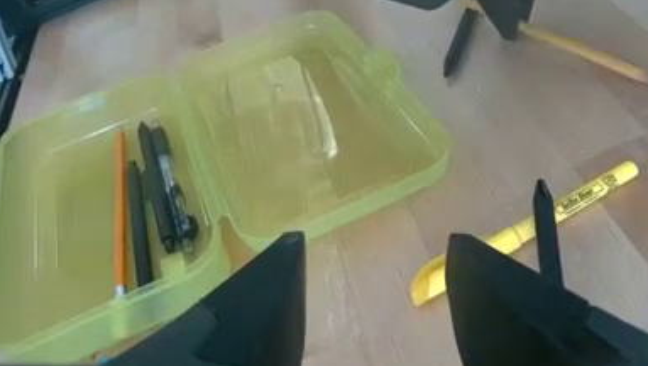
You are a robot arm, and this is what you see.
| depth at the spot at <144, 319> (mm) | 308 |
| depth at the spot at <381, 246> (mm) | 312 |
| depth at the spot at <168, 43> (mm) | 549 |
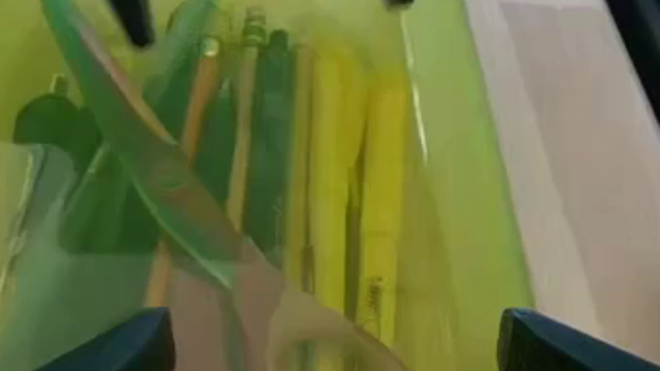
| depth at the spot at <220, 133> (mm) | 174 |
| depth at the spot at <202, 150> (mm) | 169 |
| depth at the spot at <129, 346> (mm) | 86 |
